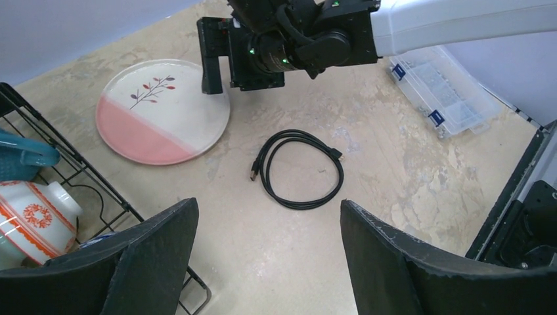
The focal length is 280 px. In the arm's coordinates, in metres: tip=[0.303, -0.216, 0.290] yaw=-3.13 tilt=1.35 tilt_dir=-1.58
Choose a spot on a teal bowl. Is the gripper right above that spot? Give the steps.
Teal bowl: at (20, 157)
Spot straight below the gripper: (250, 273)
Error right in the picture ≈ -0.292 m
Error up in the picture ≈ 0.115 m
Picture right, in the arm's axes = (cos(yaw), sin(yaw)) = (cos(-3.13), sin(-3.13)) = (-1.000, -0.012)
Picture up, in the arm's axes = (-sin(yaw), cos(yaw)) = (0.012, -1.000)
Move = error right * picture right + error up * picture up = -0.292 * (-1.000, -0.012) + 0.115 * (0.012, -1.000) = (0.293, -0.111) m
New position = tip + move = (0.303, -0.216) + (0.293, -0.111) = (0.596, -0.327) m
Distance to move = sqrt(0.293^2 + (-0.111)^2) = 0.313 m
Lined up (within 0.02 m)? 0.313 >= 0.02, so no
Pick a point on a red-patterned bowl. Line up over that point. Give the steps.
Red-patterned bowl: at (33, 220)
Spot straight below the gripper: (250, 273)
Error right in the picture ≈ -0.224 m
Error up in the picture ≈ 0.031 m
Picture right, in the arm's axes = (cos(yaw), sin(yaw)) = (cos(-3.13), sin(-3.13)) = (-1.000, -0.012)
Picture up, in the arm's axes = (-sin(yaw), cos(yaw)) = (0.012, -1.000)
Move = error right * picture right + error up * picture up = -0.224 * (-1.000, -0.012) + 0.031 * (0.012, -1.000) = (0.224, -0.028) m
New position = tip + move = (0.303, -0.216) + (0.224, -0.028) = (0.527, -0.244) m
Distance to move = sqrt(0.224^2 + (-0.028)^2) = 0.226 m
Lined up before moving (within 0.02 m)? 0.226 >= 0.02, so no
